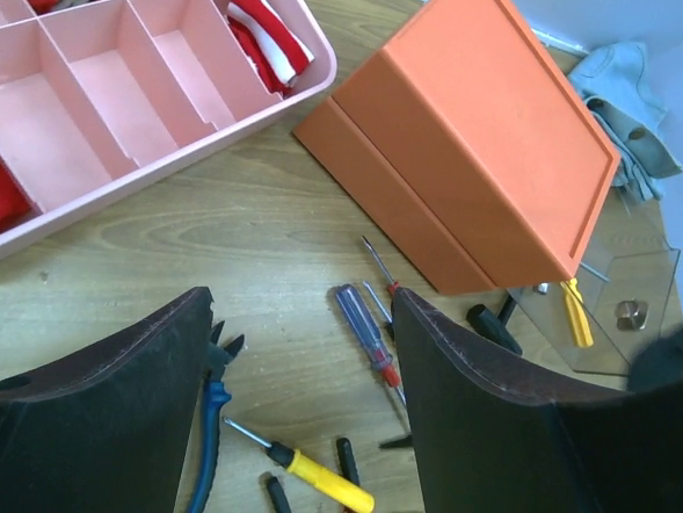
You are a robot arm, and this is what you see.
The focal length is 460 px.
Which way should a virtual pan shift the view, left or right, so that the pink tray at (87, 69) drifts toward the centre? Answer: left
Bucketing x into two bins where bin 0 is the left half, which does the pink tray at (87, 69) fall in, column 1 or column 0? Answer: column 0
